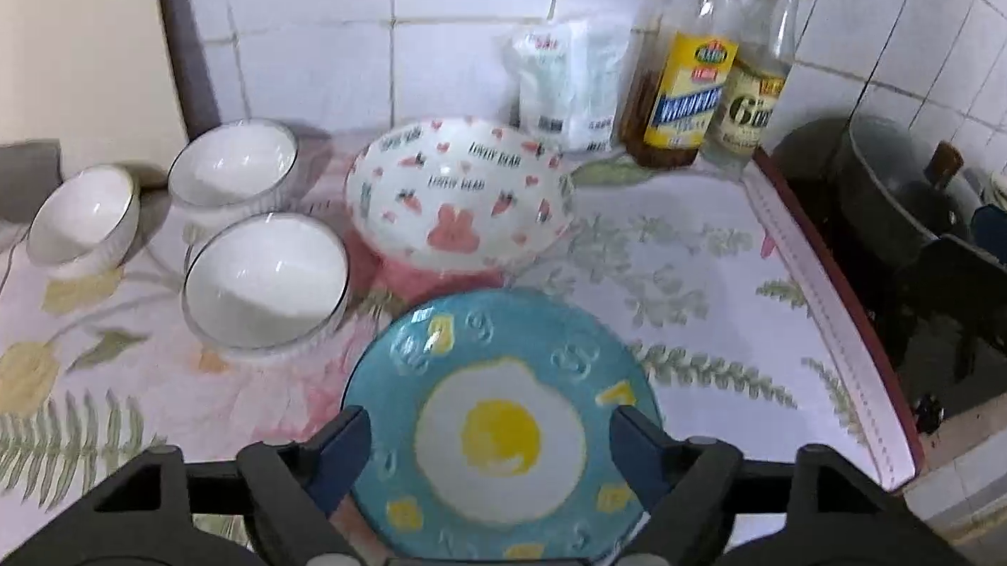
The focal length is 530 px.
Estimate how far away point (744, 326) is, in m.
0.423
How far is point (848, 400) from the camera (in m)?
0.383
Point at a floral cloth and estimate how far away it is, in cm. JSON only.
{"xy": [705, 278], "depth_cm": 45.2}
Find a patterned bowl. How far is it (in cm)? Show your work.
Position in the image: (461, 193)
Edges: (346, 203), (571, 187)
Apparent size = √((571 - 346)² + (203 - 187)²) = 226 px
Actual size ≈ 19.7 cm
Distance = focal length × actual size / apparent size = 530 × 19.7 / 226 = 46.2 cm
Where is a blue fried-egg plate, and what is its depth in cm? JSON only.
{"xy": [498, 422], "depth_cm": 33.3}
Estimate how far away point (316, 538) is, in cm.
6.7
